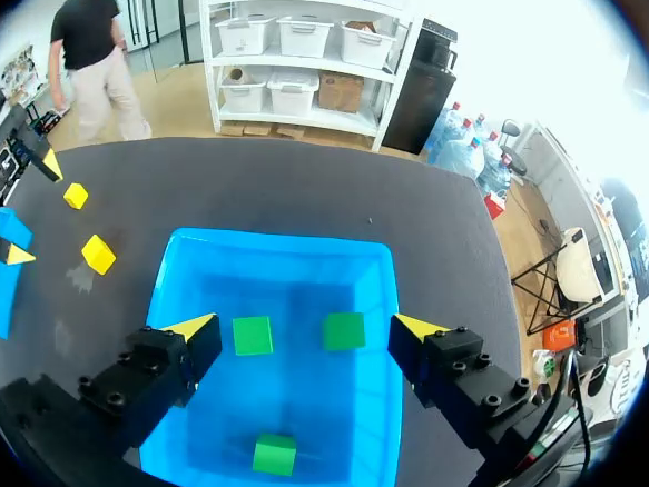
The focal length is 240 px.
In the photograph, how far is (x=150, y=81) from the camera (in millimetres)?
1768

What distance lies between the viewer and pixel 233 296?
0.202m

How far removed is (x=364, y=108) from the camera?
4.691 feet

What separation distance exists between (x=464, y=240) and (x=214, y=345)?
31.4cm

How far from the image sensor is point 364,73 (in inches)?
39.64

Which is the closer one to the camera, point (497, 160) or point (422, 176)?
point (422, 176)

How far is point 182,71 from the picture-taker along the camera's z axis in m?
1.903

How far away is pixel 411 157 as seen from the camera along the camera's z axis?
1.485 m

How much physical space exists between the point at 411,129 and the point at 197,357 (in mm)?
1610

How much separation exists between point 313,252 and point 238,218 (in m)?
0.125

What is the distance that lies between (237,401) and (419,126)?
1.608 metres

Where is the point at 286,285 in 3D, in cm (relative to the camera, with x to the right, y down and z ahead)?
(-3.5, 3.9, 21.5)

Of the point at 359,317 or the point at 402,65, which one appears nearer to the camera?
the point at 359,317

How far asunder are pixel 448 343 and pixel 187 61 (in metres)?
3.513

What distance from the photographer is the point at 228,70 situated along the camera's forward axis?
96.8 cm

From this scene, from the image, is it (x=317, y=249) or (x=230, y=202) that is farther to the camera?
(x=230, y=202)

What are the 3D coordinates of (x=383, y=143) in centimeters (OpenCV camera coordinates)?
(40.4, -66.9, 145.8)

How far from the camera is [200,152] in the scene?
29.7cm

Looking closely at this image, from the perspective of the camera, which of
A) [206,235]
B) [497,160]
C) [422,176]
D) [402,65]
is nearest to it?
[206,235]

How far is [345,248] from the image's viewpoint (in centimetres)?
17.3

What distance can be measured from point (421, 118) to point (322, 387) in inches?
60.80

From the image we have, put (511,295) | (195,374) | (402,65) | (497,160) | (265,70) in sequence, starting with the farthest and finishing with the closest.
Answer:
1. (265,70)
2. (497,160)
3. (402,65)
4. (511,295)
5. (195,374)

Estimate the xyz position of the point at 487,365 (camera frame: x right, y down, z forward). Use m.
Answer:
(0.062, 0.047, 0.065)
